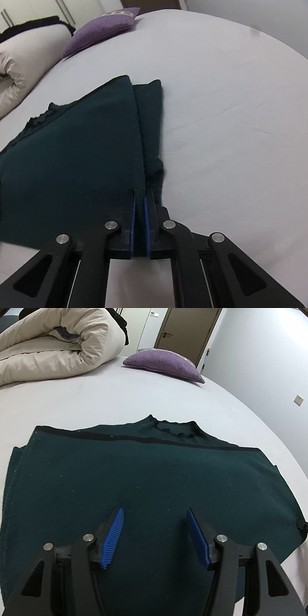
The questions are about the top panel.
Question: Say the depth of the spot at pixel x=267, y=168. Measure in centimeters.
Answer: 12.0 centimeters

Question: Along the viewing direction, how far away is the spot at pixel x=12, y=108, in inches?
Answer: 19.2 inches

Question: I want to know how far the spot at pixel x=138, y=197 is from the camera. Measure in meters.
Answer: 0.127 meters

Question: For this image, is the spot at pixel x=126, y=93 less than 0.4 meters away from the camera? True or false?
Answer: True

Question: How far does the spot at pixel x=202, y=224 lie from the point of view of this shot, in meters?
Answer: 0.113 meters

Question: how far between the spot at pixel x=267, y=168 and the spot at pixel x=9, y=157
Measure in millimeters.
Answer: 430 millimeters

